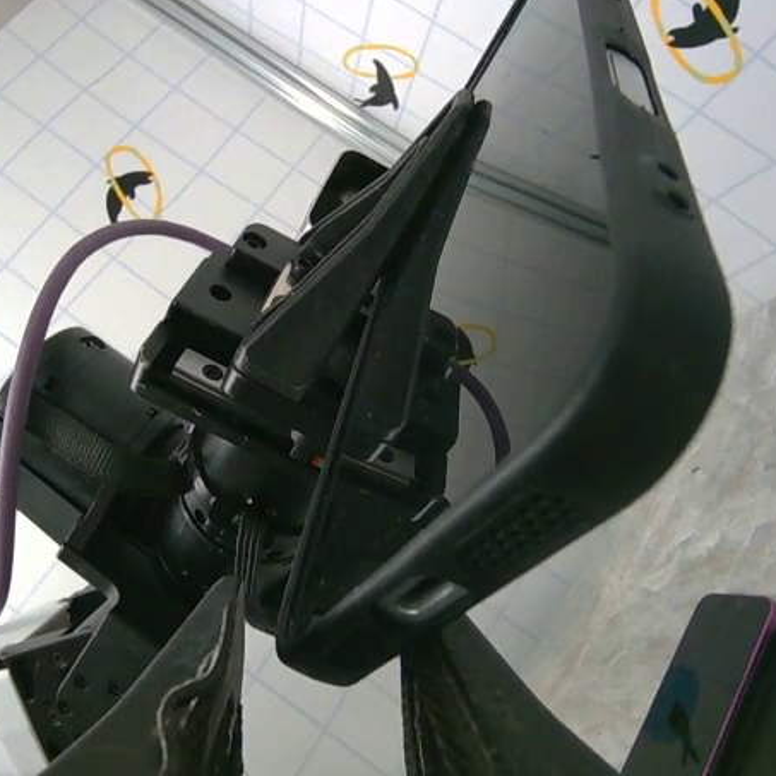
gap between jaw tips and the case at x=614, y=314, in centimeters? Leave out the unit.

6.4

